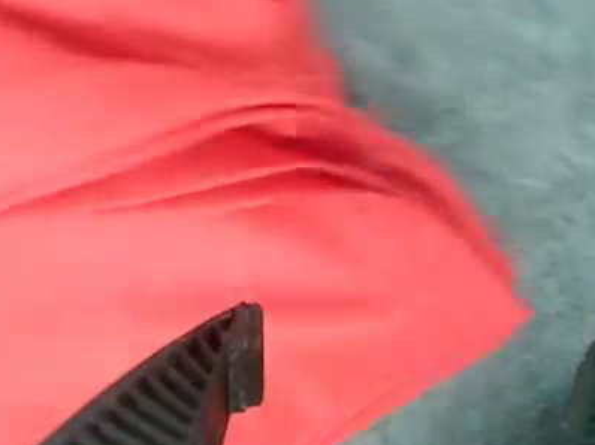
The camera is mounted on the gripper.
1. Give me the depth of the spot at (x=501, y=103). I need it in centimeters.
Roughly 16.6 cm from the viewpoint.
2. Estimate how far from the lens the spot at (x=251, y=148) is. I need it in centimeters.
The camera is 16.0 cm from the spot at (x=251, y=148).
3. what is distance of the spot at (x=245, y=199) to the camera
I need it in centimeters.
That's 16.6 cm.
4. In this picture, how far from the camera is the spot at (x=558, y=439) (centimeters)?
19.9 cm or so.
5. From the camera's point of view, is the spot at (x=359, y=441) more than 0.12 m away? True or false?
true
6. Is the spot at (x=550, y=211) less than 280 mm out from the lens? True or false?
true
